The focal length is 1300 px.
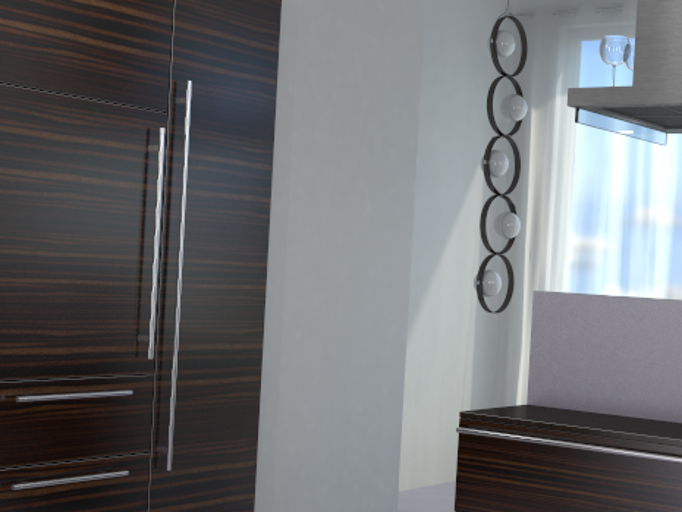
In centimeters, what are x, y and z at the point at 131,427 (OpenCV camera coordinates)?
(-78, 65, 500)

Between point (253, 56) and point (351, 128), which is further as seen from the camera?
point (351, 128)

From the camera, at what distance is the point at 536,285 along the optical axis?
8.41 meters

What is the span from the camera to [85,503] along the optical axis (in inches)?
191

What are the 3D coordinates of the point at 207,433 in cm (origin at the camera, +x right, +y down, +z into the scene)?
(-53, 72, 531)

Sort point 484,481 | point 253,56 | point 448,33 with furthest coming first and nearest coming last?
1. point 448,33
2. point 253,56
3. point 484,481

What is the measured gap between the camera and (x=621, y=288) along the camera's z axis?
799 cm

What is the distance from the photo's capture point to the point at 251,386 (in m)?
5.50

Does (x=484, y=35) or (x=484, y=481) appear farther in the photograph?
(x=484, y=35)

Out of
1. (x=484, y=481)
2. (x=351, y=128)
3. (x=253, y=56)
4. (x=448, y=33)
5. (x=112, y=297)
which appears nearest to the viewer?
(x=484, y=481)

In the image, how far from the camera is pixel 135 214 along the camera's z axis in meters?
4.98

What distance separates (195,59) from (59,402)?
1429 mm

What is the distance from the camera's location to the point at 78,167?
476cm

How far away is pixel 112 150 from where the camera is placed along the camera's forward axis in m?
4.88

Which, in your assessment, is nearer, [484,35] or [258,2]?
[258,2]

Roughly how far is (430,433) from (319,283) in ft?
8.27

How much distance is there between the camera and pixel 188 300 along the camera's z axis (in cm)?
520

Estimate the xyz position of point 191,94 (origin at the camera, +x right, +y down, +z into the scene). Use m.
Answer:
(-0.57, -0.63, 5.17)

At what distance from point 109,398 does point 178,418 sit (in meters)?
0.36

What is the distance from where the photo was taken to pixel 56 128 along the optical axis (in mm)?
4687

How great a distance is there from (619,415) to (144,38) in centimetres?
226

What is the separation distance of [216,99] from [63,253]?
3.13 feet

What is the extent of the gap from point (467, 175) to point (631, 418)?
150 inches
